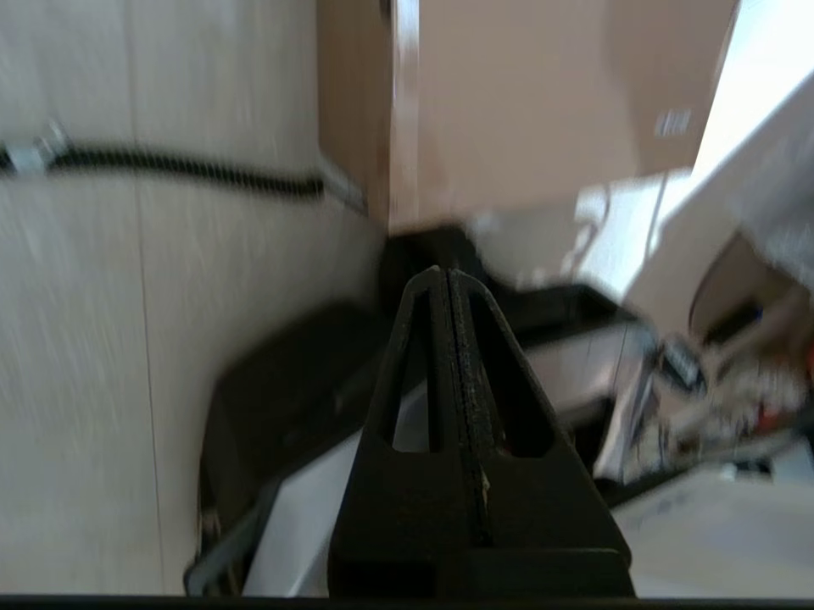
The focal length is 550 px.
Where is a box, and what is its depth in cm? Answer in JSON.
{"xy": [504, 102], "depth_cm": 42.1}
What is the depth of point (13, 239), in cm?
47.4
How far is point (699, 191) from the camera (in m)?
0.858
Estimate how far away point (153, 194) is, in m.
0.499
